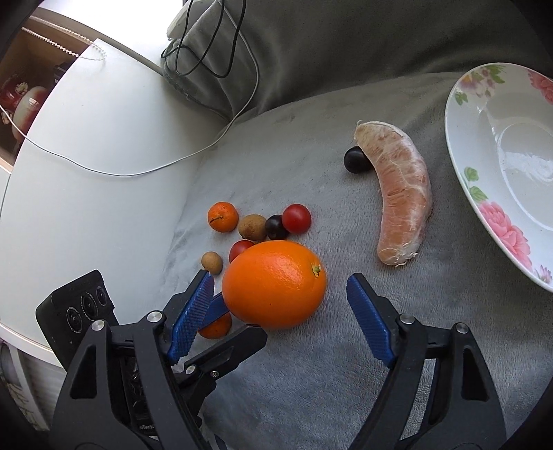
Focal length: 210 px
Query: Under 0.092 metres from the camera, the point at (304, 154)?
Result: no
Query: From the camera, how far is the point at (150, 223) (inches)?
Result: ~13.8 inches
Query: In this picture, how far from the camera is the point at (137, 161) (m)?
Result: ~0.321 metres
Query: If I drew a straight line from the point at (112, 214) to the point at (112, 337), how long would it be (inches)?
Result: ~13.0 inches
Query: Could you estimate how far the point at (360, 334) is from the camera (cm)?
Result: ~11.7 centimetres
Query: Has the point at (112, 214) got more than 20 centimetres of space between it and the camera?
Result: yes
